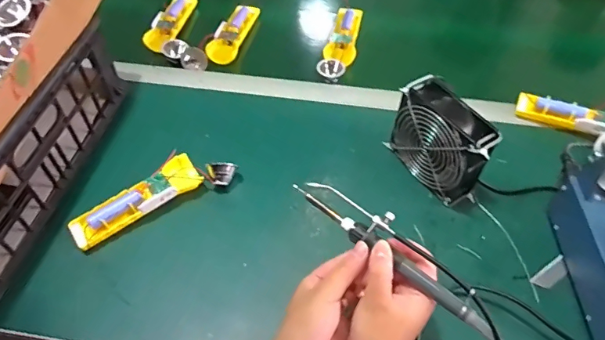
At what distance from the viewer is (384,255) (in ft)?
1.258

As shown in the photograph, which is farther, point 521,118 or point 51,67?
point 521,118

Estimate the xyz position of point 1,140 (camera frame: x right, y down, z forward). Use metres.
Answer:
(-0.313, -0.031, 0.455)

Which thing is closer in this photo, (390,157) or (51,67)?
(51,67)

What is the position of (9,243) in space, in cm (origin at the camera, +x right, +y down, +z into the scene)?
(-34.2, 8.5, 51.5)

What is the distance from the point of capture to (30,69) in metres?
0.481

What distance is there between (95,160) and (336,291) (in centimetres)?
39.1

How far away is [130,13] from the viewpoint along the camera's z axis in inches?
56.61

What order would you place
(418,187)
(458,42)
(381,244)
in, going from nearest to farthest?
(381,244) < (418,187) < (458,42)

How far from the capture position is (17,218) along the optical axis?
0.529m

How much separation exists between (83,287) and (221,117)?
275 millimetres

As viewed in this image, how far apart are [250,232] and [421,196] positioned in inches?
8.87

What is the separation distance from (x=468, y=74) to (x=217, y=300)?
3.092 feet

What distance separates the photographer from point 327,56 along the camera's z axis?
729mm

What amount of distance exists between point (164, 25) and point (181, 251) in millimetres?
427

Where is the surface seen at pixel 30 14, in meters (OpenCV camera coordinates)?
(-0.318, -0.181, 0.504)

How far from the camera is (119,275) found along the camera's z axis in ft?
1.731

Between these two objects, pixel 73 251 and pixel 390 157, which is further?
pixel 390 157

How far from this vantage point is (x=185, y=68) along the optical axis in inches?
27.88

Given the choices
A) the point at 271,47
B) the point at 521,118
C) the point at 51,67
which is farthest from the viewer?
the point at 271,47

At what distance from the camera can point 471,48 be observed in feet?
3.724

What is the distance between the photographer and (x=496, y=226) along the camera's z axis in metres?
0.552

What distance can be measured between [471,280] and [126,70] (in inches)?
22.69
